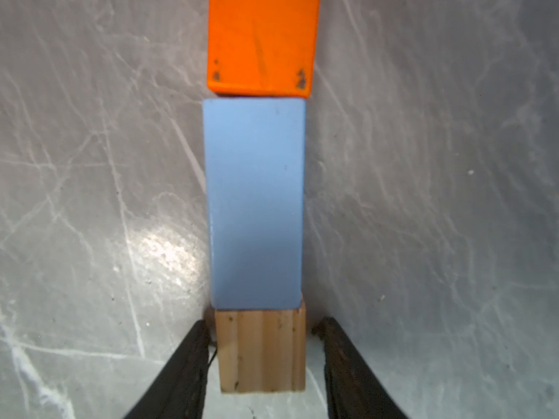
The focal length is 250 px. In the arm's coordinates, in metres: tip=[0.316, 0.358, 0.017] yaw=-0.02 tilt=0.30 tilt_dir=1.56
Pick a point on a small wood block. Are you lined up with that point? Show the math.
Small wood block: at (262, 351)
Spot straight below the gripper: (268, 333)
Error right in the picture ≈ -0.002 m
Error up in the picture ≈ 0.003 m
Picture right, in the arm's axes = (cos(yaw), sin(yaw)) = (cos(-0.02), sin(-0.02)) = (1.000, -0.020)
Picture up, in the arm's axes = (-sin(yaw), cos(yaw)) = (0.020, 1.000)
Move = error right · picture right + error up · picture up = -0.002 · (1.000, -0.020) + 0.003 · (0.020, 1.000) = (-0.002, 0.003) m
New position = tip + move = (0.316, 0.358) + (-0.002, 0.003) = (0.314, 0.361) m
Distance to move = √((-0.002)² + 0.003²) = 0.004 m
Lined up (within 0.02 m)? 0.004 < 0.02, so yes
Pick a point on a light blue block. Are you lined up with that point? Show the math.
Light blue block: at (255, 205)
Spot straight below the gripper: (268, 333)
Error right in the picture ≈ -0.004 m
Error up in the picture ≈ 0.049 m
Picture right, in the arm's axes = (cos(yaw), sin(yaw)) = (cos(-0.02), sin(-0.02)) = (1.000, -0.020)
Picture up, in the arm's axes = (-sin(yaw), cos(yaw)) = (0.020, 1.000)
Move = error right · picture right + error up · picture up = -0.004 · (1.000, -0.020) + 0.049 · (0.020, 1.000) = (-0.003, 0.049) m
New position = tip + move = (0.316, 0.358) + (-0.003, 0.049) = (0.313, 0.407) m
Distance to move = √((-0.003)² + 0.049²) = 0.049 m
Lined up (within 0.02 m)? 0.049 ≥ 0.02, so no
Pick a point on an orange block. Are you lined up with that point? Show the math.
Orange block: at (262, 33)
Spot straight below the gripper: (268, 333)
Error right in the picture ≈ -0.002 m
Error up in the picture ≈ 0.093 m
Picture right, in the arm's axes = (cos(yaw), sin(yaw)) = (cos(-0.02), sin(-0.02)) = (1.000, -0.020)
Picture up, in the arm's axes = (-sin(yaw), cos(yaw)) = (0.020, 1.000)
Move = error right · picture right + error up · picture up = -0.002 · (1.000, -0.020) + 0.093 · (0.020, 1.000) = (0.000, 0.093) m
New position = tip + move = (0.316, 0.358) + (0.000, 0.093) = (0.316, 0.451) m
Distance to move = √(0.000² + 0.093²) = 0.093 m
Lined up (within 0.02 m)? 0.093 ≥ 0.02, so no
